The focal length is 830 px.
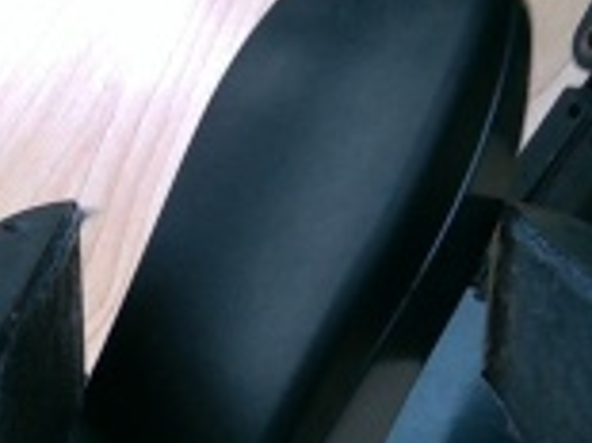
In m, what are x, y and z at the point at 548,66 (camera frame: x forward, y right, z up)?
(0.210, 0.060, 0.038)

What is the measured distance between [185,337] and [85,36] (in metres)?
0.24

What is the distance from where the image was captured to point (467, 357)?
169 millimetres

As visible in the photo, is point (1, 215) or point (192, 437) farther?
point (1, 215)

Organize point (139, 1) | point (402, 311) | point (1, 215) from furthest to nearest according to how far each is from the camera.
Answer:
point (139, 1)
point (1, 215)
point (402, 311)

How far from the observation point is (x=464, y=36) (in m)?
0.08

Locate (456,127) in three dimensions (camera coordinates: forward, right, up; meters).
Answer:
(0.079, 0.015, 0.009)

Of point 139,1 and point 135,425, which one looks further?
point 139,1

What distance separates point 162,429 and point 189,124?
0.18 meters

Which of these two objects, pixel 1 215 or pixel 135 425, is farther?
pixel 1 215

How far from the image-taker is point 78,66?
0.973 feet

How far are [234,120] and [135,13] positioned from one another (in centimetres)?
22.3

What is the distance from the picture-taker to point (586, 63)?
13.7cm

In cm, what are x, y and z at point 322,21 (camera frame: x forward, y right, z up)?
(8.8, 0.3, 2.1)

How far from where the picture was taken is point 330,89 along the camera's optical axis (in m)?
0.08

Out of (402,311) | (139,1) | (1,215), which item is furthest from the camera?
(139,1)

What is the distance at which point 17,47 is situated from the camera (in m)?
0.32

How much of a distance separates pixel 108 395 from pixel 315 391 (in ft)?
0.08

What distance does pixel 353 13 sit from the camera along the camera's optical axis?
8.7cm

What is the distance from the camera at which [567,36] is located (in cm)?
21.2

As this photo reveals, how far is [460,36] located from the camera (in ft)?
0.27
